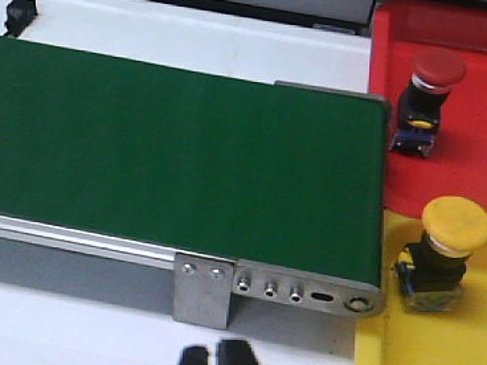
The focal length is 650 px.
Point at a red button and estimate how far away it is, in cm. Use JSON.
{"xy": [437, 66], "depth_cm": 44.7}
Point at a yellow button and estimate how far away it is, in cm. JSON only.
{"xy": [458, 225], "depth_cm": 36.0}
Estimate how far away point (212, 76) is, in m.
0.44
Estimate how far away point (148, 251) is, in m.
0.35
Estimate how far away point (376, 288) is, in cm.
34.1
